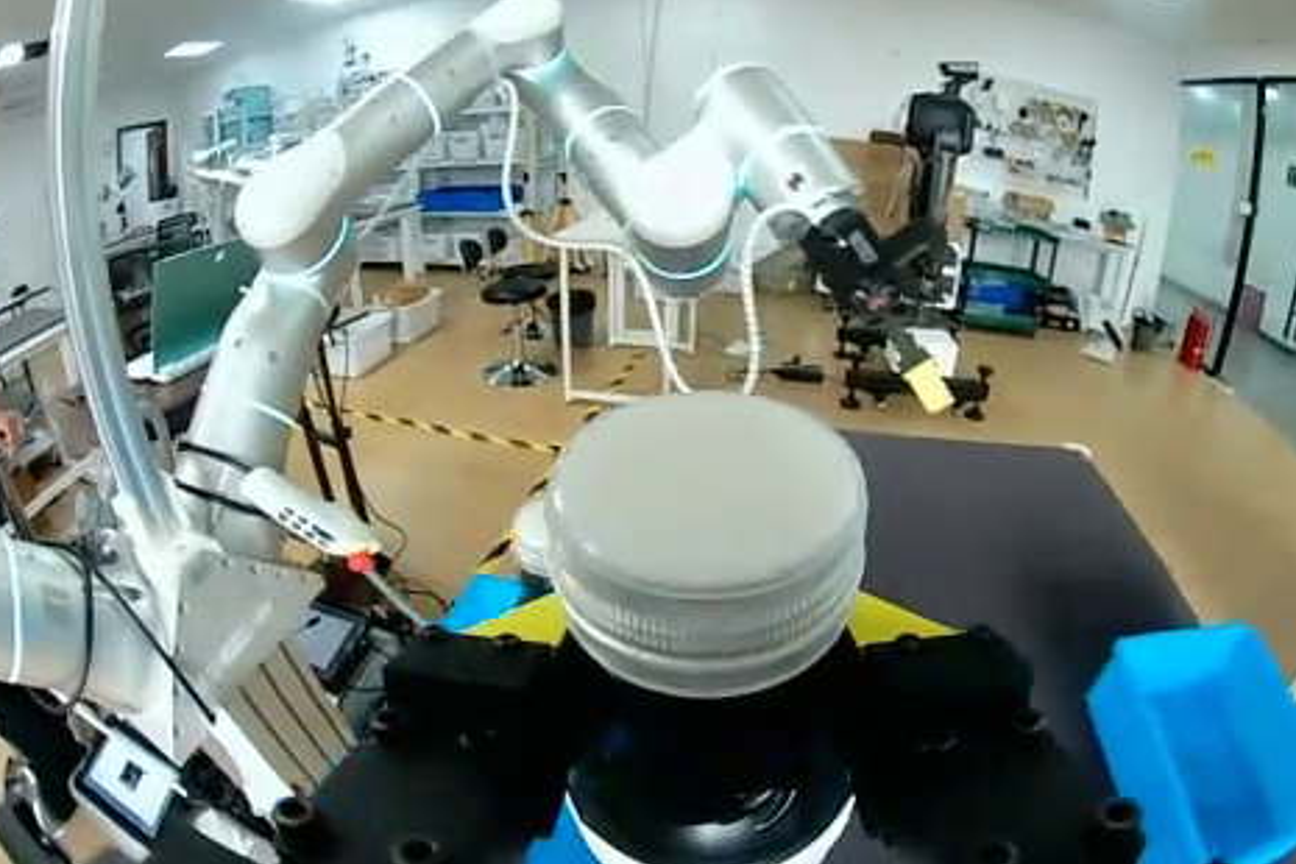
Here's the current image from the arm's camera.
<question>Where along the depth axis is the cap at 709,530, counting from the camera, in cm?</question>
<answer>Roughly 7.3cm.</answer>
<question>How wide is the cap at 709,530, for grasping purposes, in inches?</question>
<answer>Roughly 1.7in.</answer>
